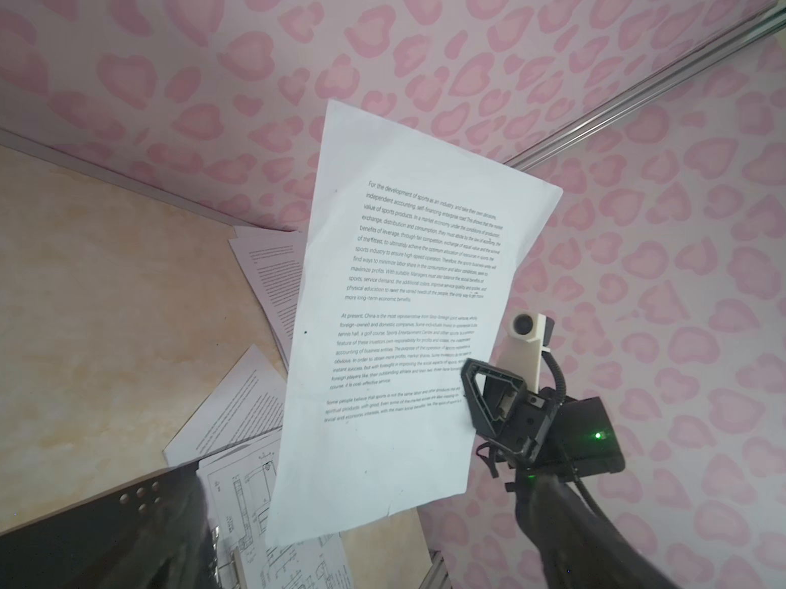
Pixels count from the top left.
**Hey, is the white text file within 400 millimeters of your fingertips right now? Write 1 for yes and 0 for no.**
1

